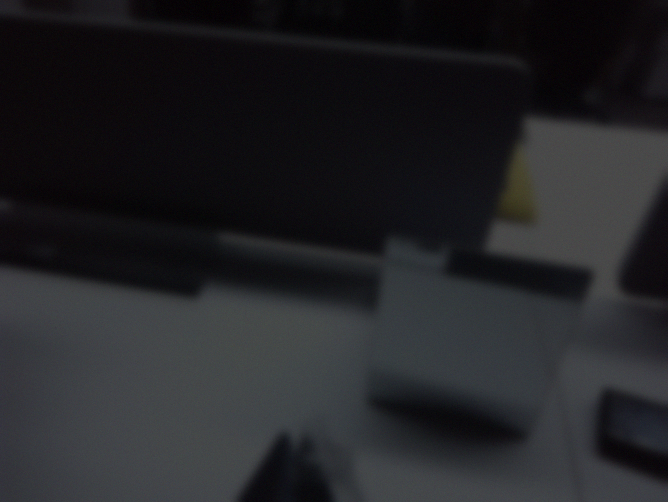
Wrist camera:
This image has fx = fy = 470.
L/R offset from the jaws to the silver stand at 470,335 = 141 mm right.
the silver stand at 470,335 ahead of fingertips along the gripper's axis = 326 mm.
